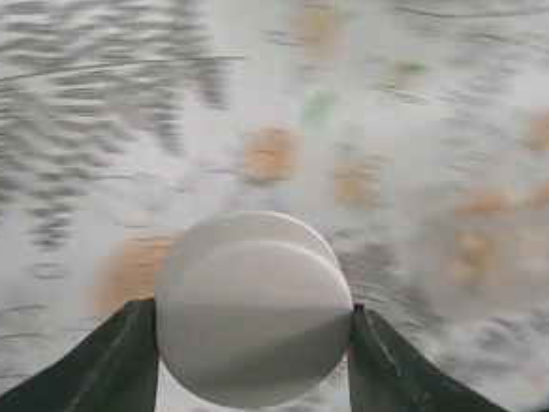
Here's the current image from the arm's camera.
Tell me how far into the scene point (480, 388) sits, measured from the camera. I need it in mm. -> 350 mm
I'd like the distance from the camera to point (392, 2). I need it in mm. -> 244 mm
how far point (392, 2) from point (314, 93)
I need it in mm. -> 40 mm
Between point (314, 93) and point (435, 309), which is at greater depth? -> point (435, 309)
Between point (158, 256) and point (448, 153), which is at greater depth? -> point (448, 153)
